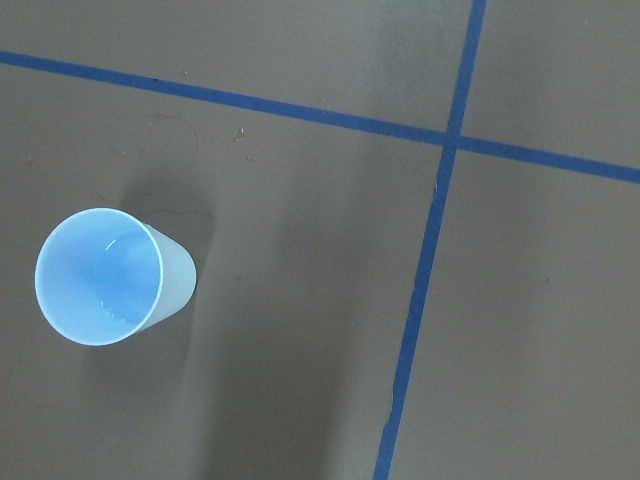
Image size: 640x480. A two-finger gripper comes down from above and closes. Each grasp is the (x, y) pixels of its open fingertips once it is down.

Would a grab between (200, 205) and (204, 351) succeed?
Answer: No

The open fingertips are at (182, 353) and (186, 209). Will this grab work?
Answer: No

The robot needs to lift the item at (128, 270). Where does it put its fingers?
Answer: [[156, 339], [160, 215]]

